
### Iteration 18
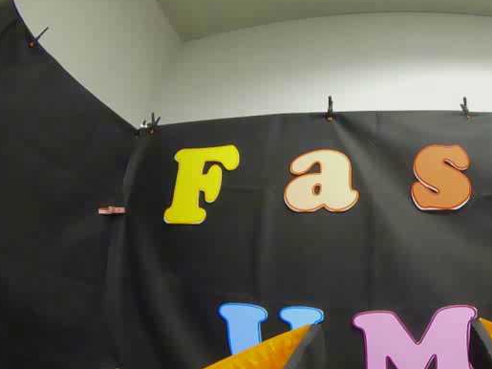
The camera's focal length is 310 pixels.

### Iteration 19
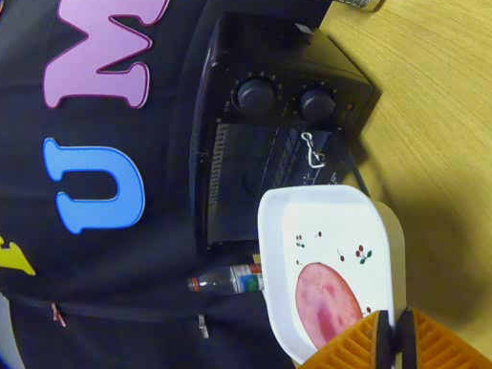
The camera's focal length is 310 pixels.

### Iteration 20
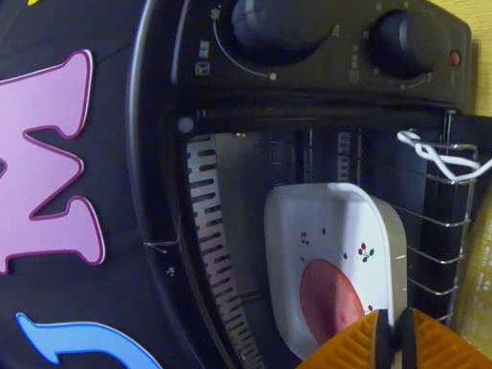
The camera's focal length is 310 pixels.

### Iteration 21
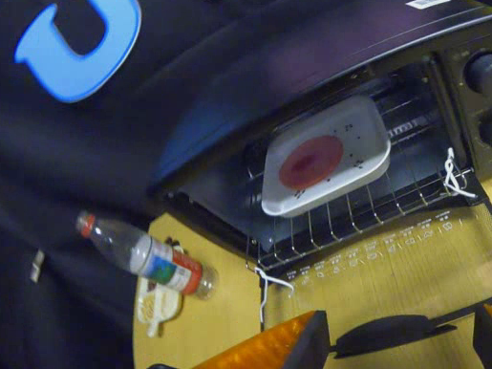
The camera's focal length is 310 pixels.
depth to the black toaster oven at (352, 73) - 17.9 centimeters
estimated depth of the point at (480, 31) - 13.4 centimeters
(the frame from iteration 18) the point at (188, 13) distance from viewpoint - 190.6 centimeters
